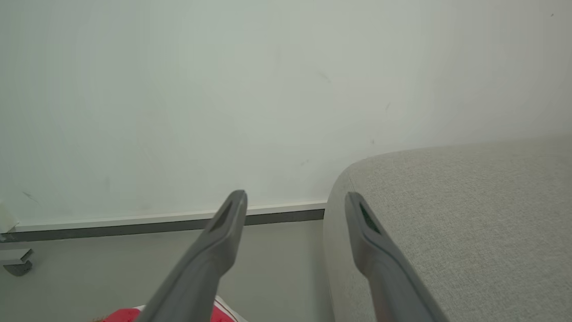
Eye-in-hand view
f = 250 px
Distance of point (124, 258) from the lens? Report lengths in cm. 72.3 cm
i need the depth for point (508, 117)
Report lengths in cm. 62.3 cm
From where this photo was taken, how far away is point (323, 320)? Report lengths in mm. 505 mm
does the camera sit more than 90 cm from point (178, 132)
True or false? false
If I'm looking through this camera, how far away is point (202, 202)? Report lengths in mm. 760 mm
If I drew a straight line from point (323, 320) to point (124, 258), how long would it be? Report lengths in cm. 59.9 cm
